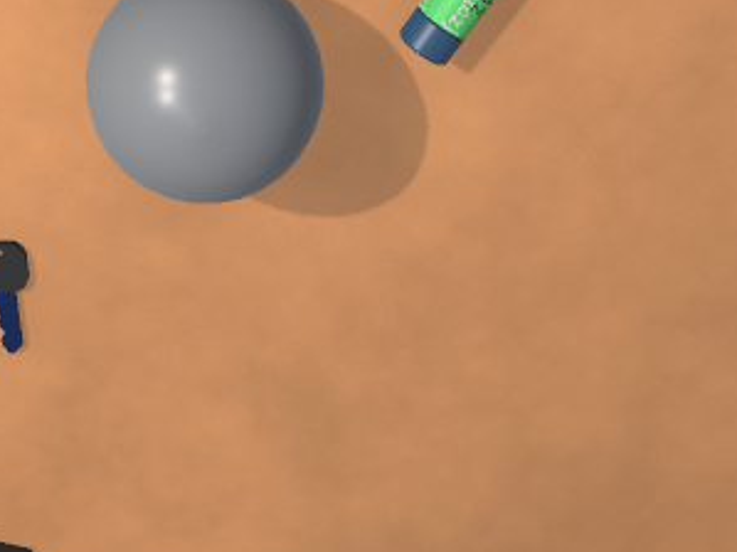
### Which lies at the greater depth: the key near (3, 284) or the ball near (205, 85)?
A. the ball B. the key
B

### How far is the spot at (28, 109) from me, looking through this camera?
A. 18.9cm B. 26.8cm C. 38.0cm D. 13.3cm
C

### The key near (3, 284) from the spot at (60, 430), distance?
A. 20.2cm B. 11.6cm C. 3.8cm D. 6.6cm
D

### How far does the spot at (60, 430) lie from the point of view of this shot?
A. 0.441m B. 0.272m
A

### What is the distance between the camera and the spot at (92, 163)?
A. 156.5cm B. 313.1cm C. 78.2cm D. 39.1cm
D

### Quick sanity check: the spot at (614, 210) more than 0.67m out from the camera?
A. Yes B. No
B

